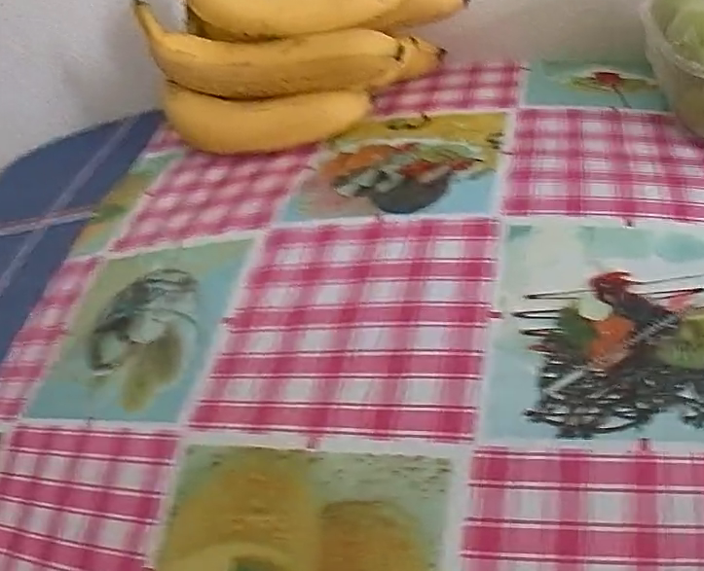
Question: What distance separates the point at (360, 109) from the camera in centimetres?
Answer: 37.6

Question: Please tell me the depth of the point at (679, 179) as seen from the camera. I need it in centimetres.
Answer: 27.9

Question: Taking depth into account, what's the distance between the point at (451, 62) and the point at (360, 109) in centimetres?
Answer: 11.2

